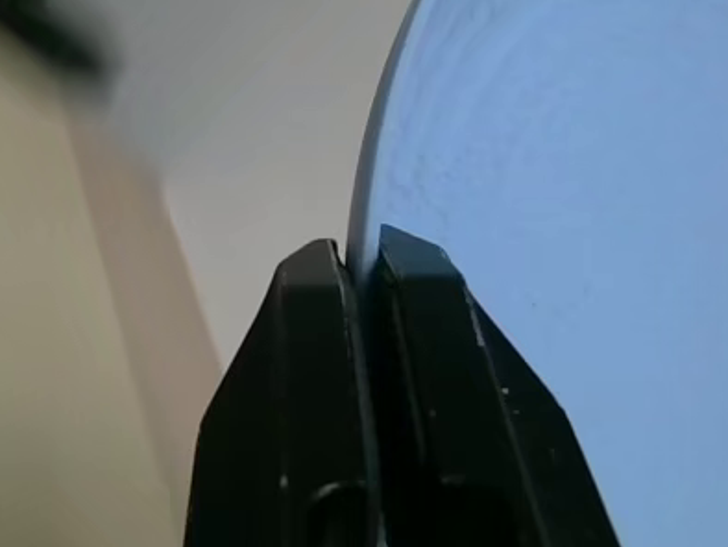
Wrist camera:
nearer the camera? the blue plate near (640, 231) or point (405, 69) -> Point (405, 69)
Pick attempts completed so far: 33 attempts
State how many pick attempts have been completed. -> 33 pick attempts have been completed so far.
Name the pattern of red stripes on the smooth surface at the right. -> No red stripes; it's plain light blue.
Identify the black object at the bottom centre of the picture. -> The gripper's jaws.
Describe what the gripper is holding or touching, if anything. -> The gripper is pinching the edge of a light blue, plate-like object.
